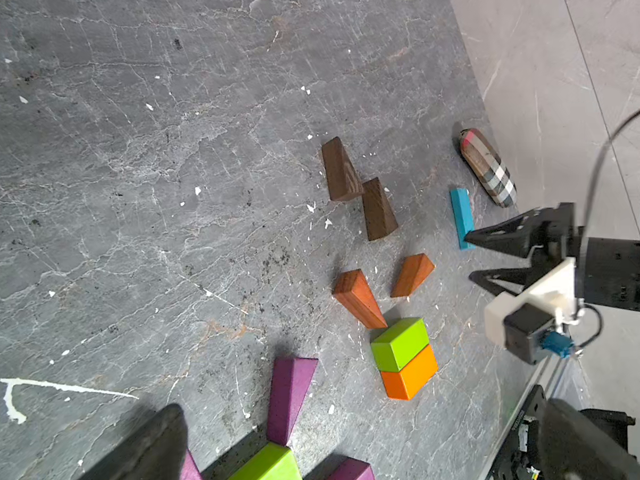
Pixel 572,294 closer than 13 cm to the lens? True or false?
false

